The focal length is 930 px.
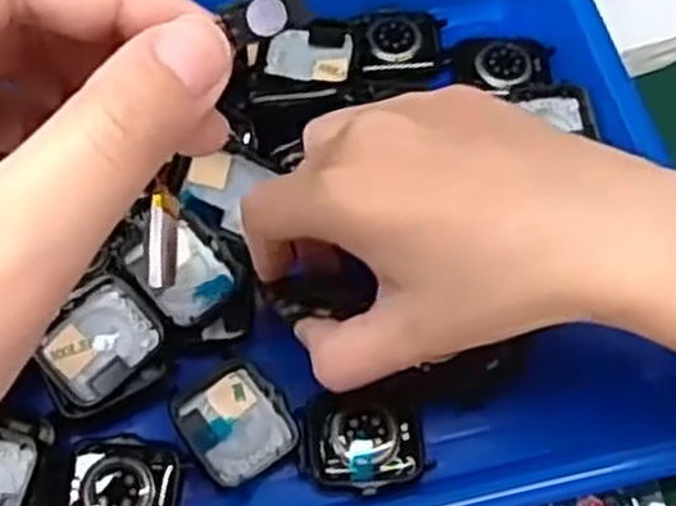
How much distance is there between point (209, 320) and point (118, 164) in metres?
0.212

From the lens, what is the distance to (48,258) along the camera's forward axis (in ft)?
0.453

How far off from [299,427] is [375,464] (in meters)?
0.031

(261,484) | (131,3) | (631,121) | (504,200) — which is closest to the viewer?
(131,3)

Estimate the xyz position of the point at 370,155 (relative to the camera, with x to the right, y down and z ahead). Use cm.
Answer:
(0.9, -2.9, 27.3)

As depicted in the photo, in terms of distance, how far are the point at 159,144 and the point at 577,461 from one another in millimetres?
246

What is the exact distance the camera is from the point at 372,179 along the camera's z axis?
0.270 metres

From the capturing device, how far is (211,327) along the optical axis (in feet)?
1.151

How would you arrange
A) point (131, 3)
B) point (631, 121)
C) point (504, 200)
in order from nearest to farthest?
point (131, 3) < point (504, 200) < point (631, 121)

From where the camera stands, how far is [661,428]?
34.4cm

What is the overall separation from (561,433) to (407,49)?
17.7cm

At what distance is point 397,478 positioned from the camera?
1.078ft

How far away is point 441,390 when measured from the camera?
1.148ft

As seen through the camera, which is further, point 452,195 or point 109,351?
point 109,351

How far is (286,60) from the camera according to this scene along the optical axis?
400 millimetres

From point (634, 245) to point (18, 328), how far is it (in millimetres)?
186

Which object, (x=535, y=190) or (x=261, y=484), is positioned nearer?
(x=535, y=190)

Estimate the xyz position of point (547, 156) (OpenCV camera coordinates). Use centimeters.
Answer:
(6.2, -2.9, 27.9)

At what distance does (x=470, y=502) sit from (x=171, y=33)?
23.6 cm

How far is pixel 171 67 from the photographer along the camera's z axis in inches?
6.00

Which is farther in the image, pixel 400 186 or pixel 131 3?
pixel 400 186

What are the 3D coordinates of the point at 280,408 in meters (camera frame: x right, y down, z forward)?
(-0.021, 0.057, 0.340)

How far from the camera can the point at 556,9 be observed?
1.382ft
